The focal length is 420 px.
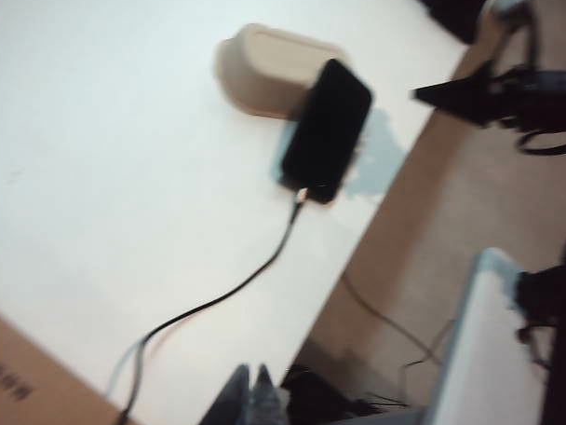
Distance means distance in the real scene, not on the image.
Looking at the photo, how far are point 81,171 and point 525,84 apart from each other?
426 millimetres

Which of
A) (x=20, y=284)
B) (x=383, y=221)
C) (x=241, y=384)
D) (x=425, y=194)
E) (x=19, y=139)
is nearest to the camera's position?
(x=241, y=384)

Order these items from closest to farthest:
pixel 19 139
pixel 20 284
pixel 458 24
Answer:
1. pixel 20 284
2. pixel 19 139
3. pixel 458 24

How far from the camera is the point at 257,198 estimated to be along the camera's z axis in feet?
1.55

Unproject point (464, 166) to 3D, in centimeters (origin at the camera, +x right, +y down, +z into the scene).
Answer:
(82.0, -20.9, 189.9)

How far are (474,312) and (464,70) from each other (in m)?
1.64

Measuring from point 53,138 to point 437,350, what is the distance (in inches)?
53.64

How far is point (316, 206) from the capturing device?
0.51 metres

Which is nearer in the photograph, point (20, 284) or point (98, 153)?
point (20, 284)

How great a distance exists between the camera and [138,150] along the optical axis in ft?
1.43

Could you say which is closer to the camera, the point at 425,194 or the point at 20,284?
the point at 20,284

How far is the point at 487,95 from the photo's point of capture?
1.354ft

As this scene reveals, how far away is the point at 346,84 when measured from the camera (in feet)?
1.73

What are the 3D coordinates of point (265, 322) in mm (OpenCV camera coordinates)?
(-17, 108, 419)

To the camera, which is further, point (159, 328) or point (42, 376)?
point (159, 328)

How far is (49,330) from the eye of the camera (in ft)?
1.12

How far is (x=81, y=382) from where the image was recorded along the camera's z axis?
27.8 cm

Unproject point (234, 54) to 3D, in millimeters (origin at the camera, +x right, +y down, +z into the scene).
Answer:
(-57, -185, 497)

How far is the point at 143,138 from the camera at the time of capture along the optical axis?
443 mm

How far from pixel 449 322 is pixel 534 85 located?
4.135 feet

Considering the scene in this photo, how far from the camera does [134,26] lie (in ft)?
1.63

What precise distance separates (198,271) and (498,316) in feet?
1.34

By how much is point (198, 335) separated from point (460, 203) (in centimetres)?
163.3
